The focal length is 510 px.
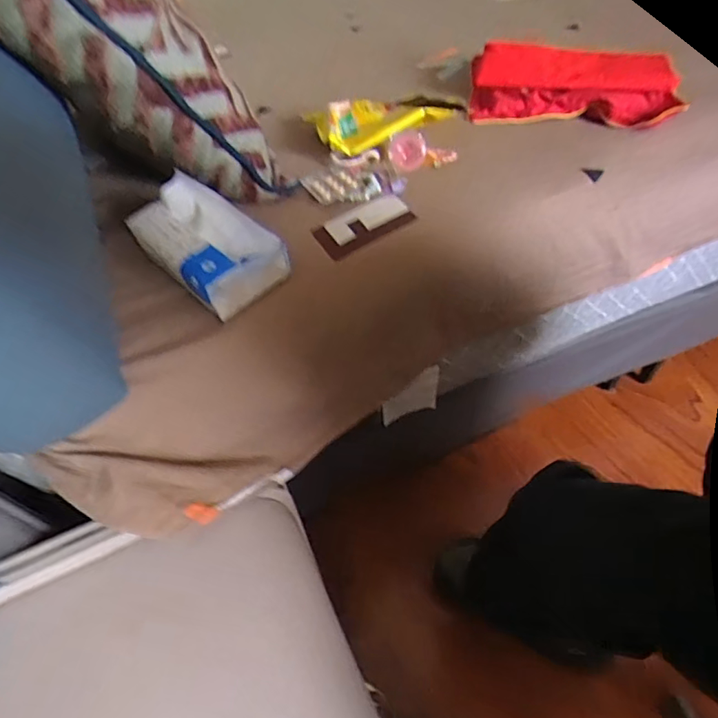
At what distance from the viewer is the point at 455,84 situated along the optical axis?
83.2 centimetres

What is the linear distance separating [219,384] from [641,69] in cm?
67.7

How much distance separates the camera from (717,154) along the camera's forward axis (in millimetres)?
656

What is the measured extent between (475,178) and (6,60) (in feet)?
1.559

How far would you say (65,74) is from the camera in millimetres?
436

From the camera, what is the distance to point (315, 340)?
51.8 centimetres

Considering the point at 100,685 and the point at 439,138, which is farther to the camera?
the point at 439,138

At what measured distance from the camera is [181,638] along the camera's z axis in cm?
37.9

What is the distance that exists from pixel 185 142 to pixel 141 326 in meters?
0.197

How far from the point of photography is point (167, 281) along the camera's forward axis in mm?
508

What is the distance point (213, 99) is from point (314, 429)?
0.352m

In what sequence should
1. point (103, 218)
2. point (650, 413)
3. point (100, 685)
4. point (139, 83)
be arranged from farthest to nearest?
1. point (650, 413)
2. point (103, 218)
3. point (139, 83)
4. point (100, 685)

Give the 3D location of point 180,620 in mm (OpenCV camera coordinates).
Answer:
(-136, 200, 387)

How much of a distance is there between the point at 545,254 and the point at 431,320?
0.543 feet

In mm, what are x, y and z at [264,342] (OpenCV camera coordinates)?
(-93, -16, 497)

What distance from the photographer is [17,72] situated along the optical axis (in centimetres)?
44.7

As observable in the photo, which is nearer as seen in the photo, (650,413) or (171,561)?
(171,561)

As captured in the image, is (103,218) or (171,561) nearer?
(171,561)

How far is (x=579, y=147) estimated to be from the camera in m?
0.653

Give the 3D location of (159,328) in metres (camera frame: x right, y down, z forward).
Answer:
(-0.189, -0.029, 0.480)

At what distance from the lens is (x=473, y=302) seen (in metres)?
0.596

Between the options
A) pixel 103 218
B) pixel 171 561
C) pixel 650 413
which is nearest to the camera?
pixel 171 561

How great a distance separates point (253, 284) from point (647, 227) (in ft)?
1.669
